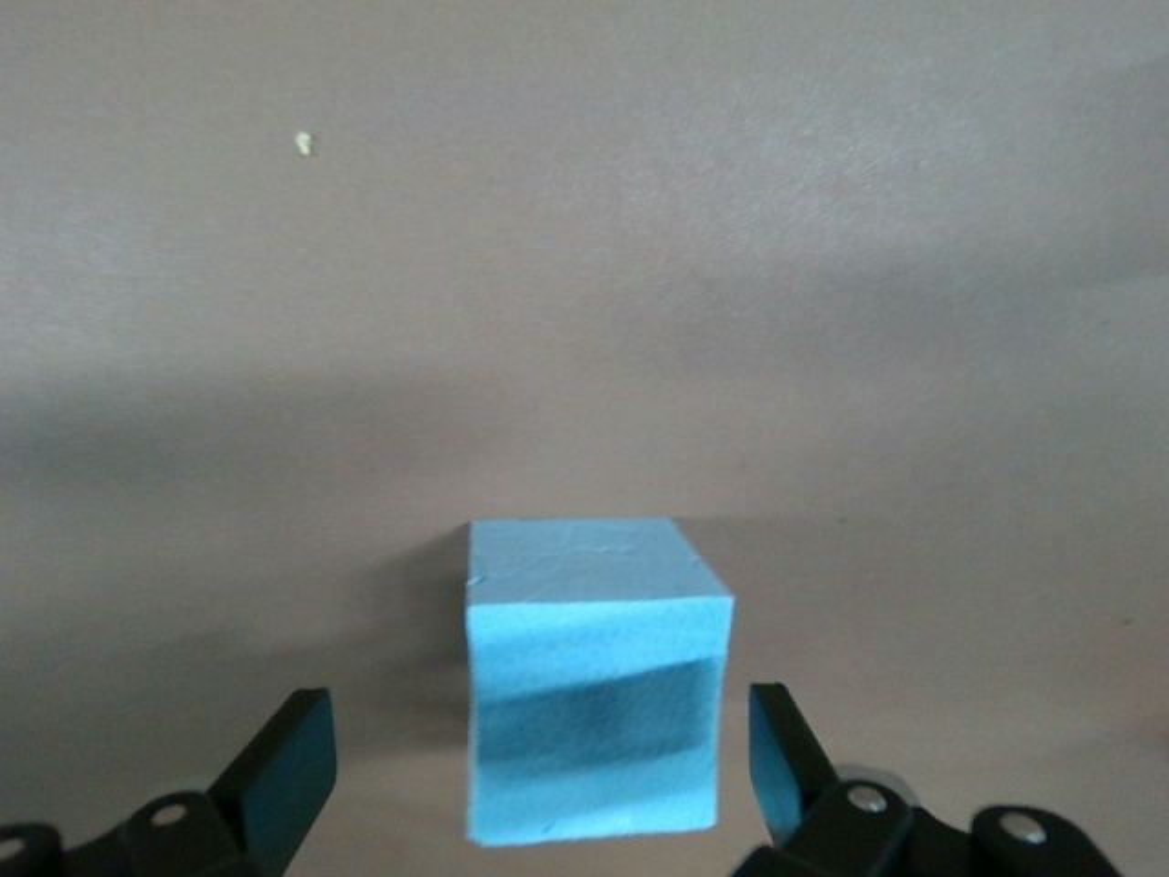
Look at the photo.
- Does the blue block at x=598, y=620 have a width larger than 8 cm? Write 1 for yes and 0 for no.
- 0
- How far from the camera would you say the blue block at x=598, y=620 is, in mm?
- 149 mm
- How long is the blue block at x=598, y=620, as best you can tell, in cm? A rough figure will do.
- 8 cm
